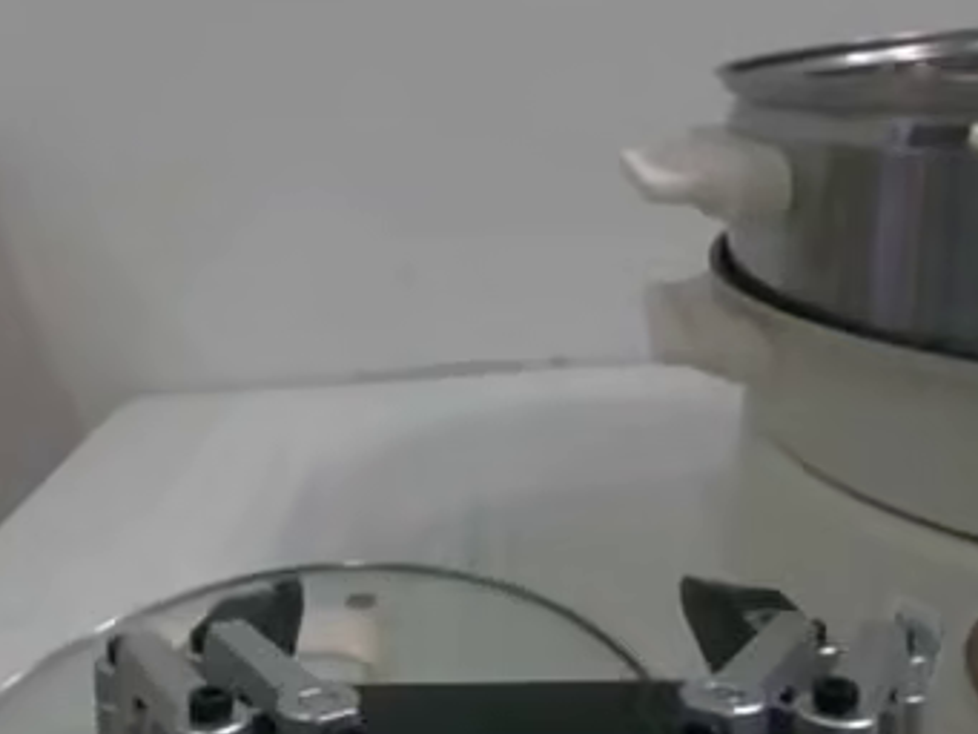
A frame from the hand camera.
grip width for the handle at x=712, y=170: 5.1 cm
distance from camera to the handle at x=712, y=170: 30.0 cm
